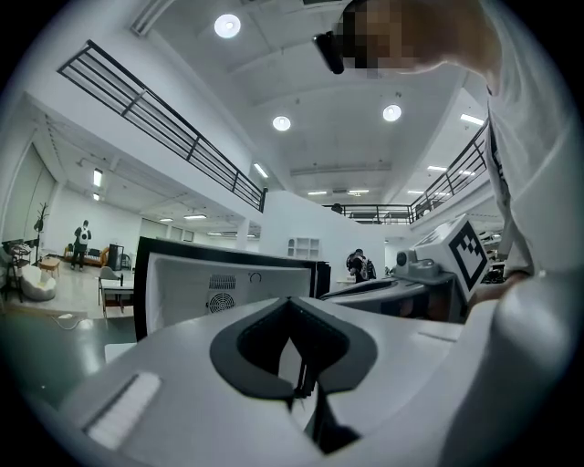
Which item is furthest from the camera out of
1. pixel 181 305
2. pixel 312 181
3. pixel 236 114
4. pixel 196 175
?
pixel 312 181

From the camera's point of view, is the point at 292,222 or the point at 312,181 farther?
the point at 312,181

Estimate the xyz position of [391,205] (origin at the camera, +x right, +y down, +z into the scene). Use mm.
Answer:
(4509, -1075, 5179)

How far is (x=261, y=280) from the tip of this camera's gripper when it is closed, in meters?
0.441

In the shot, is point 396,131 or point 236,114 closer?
point 236,114

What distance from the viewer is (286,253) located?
4.297 meters

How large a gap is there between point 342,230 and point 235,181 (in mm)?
3544

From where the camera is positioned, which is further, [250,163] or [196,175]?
[250,163]

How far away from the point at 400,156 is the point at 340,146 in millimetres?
2876

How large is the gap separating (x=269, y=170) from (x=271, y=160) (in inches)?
16.60

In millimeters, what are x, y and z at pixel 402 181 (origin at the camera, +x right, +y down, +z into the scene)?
(5675, -2392, 5455)

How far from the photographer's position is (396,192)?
20.199 ft

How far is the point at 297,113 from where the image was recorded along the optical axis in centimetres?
393.8

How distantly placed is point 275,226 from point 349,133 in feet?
15.186

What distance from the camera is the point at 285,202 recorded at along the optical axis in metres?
4.915

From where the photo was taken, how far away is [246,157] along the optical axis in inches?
176.92

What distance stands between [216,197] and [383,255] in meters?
4.779

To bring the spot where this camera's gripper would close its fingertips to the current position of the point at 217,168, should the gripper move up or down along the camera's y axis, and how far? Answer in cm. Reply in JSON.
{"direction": "up", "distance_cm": 161.4}

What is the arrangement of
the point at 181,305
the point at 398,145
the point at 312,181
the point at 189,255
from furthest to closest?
the point at 312,181, the point at 398,145, the point at 181,305, the point at 189,255

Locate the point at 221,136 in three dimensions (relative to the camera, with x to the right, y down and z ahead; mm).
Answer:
(-1890, -2655, 3221)

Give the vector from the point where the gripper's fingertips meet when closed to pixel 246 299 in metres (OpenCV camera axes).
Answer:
(-0.160, 0.203, 0.354)

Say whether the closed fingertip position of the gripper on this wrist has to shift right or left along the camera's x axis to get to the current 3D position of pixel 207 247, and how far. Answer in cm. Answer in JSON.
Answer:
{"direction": "left", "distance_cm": 15.5}

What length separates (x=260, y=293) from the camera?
0.499m

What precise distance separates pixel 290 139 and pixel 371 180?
4.955 metres

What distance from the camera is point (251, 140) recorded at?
420.5 centimetres

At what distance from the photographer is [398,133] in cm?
381.0

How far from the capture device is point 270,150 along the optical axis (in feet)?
17.395
